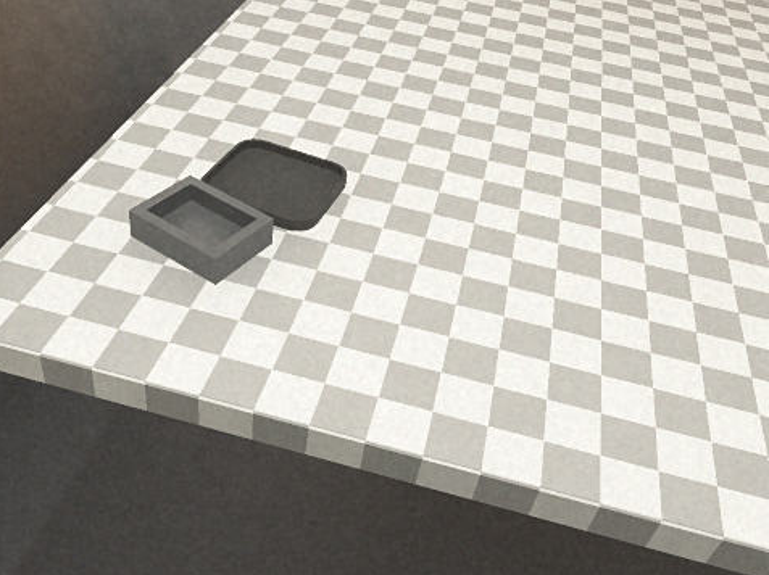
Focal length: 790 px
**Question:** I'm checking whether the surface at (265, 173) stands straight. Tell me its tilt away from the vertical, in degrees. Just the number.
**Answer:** 90

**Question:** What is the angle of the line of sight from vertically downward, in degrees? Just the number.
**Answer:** 49

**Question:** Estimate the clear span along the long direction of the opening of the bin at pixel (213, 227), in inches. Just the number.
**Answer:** 2.7

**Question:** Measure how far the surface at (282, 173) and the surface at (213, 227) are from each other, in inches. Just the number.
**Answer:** 4.2

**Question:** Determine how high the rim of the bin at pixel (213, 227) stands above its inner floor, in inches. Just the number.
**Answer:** 0.6

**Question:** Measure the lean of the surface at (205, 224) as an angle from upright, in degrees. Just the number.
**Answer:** 90

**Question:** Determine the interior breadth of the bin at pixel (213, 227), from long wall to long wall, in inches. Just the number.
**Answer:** 1.9

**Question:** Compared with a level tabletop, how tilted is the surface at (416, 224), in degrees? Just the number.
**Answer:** 0

